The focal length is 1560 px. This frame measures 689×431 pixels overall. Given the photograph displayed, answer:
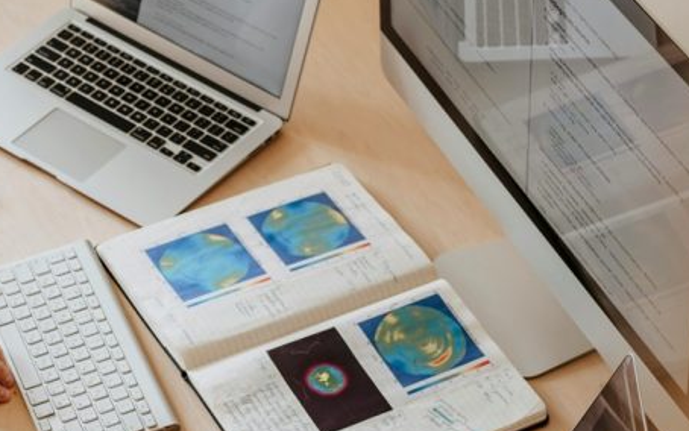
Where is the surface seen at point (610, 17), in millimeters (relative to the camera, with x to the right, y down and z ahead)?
(204, -152, 1243)

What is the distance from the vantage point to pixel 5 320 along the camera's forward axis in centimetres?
153

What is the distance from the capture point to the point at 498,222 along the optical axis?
1628 mm

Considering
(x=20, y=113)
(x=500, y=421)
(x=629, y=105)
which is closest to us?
(x=629, y=105)

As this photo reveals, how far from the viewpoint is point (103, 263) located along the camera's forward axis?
1605 mm

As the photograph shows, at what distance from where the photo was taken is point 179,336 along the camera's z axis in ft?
5.02

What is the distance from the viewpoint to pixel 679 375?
1.29 metres

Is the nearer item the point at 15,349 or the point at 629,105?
the point at 629,105

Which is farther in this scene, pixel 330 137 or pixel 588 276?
pixel 330 137

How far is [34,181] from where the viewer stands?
169 cm

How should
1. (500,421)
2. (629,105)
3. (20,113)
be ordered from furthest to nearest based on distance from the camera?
(20,113)
(500,421)
(629,105)

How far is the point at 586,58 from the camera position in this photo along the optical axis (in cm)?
130

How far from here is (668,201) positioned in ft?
4.02

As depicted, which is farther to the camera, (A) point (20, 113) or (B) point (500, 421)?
(A) point (20, 113)

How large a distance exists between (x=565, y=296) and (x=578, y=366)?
128mm

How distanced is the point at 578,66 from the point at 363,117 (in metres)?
0.51

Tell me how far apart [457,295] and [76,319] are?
38 centimetres

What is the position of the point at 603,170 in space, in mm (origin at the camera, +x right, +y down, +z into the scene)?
(212, -36, 1317)

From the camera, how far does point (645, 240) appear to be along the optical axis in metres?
1.28

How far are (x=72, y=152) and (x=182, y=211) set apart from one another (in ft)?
0.49

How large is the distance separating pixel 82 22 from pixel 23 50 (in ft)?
0.27

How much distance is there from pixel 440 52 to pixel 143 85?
1.25 ft

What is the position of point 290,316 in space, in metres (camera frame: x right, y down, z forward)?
(-0.05, 0.10, 1.56)
